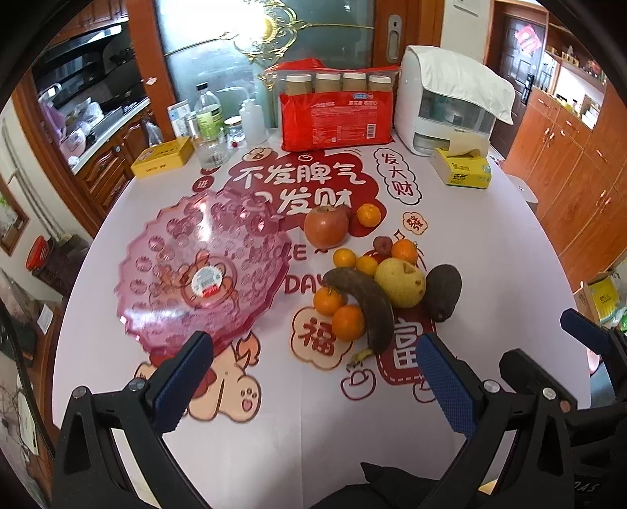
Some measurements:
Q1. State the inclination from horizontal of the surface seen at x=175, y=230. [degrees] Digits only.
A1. 43

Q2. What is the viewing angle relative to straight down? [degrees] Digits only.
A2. 36

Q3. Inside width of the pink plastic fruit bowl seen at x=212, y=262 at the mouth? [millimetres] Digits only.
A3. 255

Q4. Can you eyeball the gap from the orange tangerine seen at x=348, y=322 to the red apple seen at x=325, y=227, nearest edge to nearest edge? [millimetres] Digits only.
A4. 104

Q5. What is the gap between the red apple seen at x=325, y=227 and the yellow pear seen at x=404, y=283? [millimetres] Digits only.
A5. 75

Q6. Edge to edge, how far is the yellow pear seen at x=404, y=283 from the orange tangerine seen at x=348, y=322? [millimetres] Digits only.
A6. 39

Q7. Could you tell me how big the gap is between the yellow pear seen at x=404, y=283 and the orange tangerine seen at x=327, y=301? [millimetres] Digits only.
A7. 43

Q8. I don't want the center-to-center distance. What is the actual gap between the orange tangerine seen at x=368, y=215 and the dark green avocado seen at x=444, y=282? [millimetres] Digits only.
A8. 127

